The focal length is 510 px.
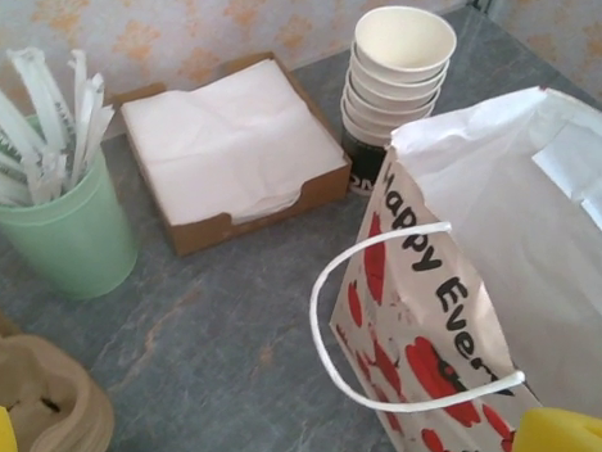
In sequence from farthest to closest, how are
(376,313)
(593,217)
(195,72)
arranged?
(195,72) > (376,313) > (593,217)

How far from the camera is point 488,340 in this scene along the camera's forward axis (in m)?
0.241

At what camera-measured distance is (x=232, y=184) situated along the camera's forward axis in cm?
54.0

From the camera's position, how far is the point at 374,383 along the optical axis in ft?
1.365

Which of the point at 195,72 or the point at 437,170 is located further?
the point at 195,72

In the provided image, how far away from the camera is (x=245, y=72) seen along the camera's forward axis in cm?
64.0

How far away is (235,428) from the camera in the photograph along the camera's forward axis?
440 mm

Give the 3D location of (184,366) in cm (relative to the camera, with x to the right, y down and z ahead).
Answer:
(-11.1, 13.3, 46.7)

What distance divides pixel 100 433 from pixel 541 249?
33.8 cm

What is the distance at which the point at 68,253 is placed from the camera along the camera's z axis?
0.431 metres

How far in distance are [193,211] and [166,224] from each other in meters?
0.035

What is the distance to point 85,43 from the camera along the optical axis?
0.547 m

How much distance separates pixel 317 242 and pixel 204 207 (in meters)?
0.129

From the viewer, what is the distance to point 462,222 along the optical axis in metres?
0.386

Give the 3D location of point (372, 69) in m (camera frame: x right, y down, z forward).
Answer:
(0.061, -0.134, 0.446)

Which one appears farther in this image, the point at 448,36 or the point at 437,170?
the point at 448,36

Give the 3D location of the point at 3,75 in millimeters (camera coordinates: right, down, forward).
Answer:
(-320, -163, 519)

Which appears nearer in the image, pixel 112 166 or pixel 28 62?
pixel 28 62

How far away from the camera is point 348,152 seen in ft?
1.805

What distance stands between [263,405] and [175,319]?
12.3 centimetres

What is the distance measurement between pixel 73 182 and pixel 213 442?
25.3cm

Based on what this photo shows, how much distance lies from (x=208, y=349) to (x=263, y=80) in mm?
339

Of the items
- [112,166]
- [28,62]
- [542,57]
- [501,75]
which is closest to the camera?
[28,62]
